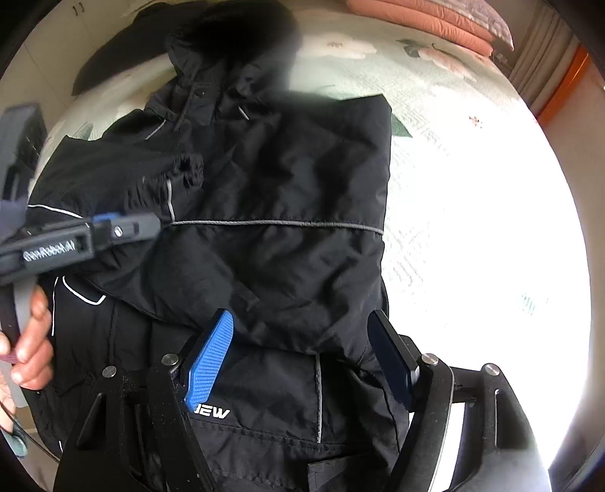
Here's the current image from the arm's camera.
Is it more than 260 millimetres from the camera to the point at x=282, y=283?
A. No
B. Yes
A. No
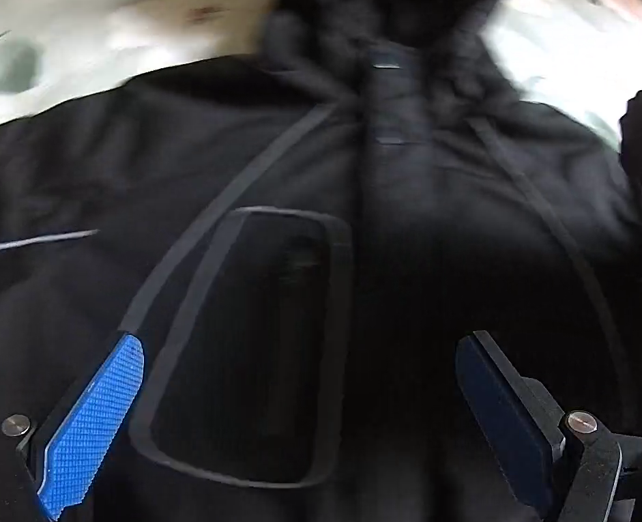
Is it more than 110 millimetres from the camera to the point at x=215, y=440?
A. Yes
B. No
A. Yes
